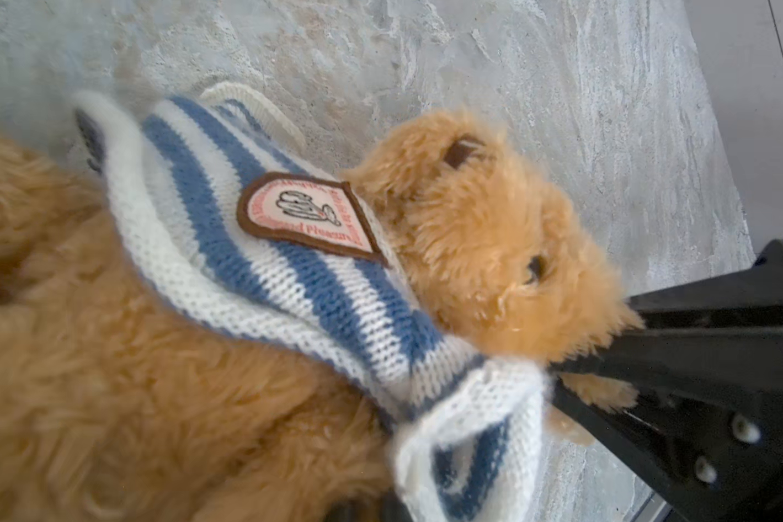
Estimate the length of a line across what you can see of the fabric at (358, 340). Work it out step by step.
True size ≈ 15.0 cm
Edges: (140, 125), (527, 507)
Size in pixels = √((527 − 140)² + (507 − 125)²) = 544 px
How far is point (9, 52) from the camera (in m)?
0.146
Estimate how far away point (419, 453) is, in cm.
8.0
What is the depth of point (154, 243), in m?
0.085
